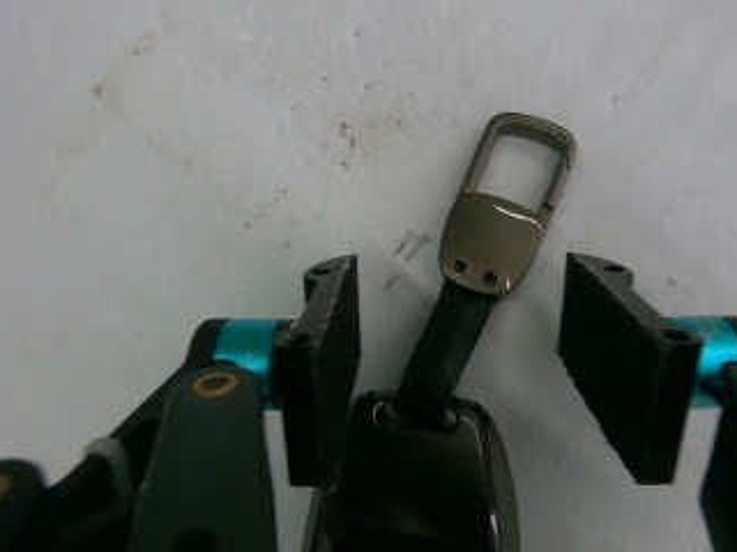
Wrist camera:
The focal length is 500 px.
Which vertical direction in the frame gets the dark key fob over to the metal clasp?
up
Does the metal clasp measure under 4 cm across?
yes
